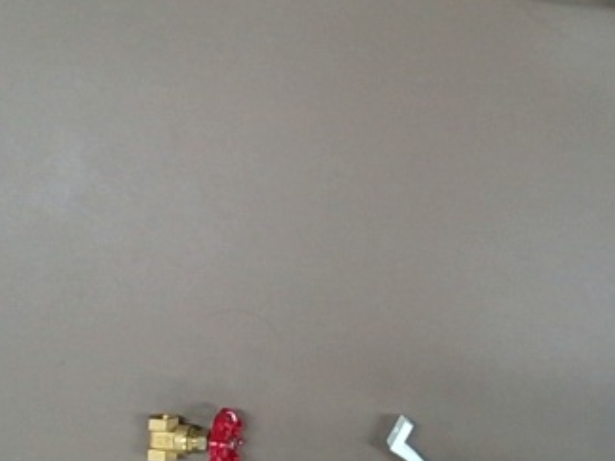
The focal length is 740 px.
please estimate depth for pixel column 63, row 147
(in centimeters) Tell me briefly.
Answer:
Depth: 60 centimetres.
What is the distance between the camera and pixel column 236, row 435? (in centimeters) Tell me briefly.
Answer:
57 centimetres, roughly.
Depth to pixel column 42, row 412, please. (in centimeters) Tell me briefly.
Answer:
Roughly 59 centimetres from the viewpoint.
Can you tell how far pixel column 460, row 433 is from the camera? (in centimeters) Tell me briefly.
Answer:
About 60 centimetres.
Work out how far pixel column 285, row 50 is from the camera's viewpoint. (in centimeters) Answer in a sentence.
Answer:
The depth is 62 centimetres.
I'd like the distance from the camera to pixel column 399, row 368. (in centimeters) Answer in a sentence.
Answer:
I'd say 60 centimetres.
Estimate the distance that separates pixel column 399, row 368 and pixel column 551, row 116. (in centimeters) Tell me briefly.
Answer:
Roughly 25 centimetres in a straight line.
Compute the depth of pixel column 551, row 116 in camera coordinates. (in centimeters) Answer in a sentence.
Answer:
It's roughly 63 centimetres from the lens.
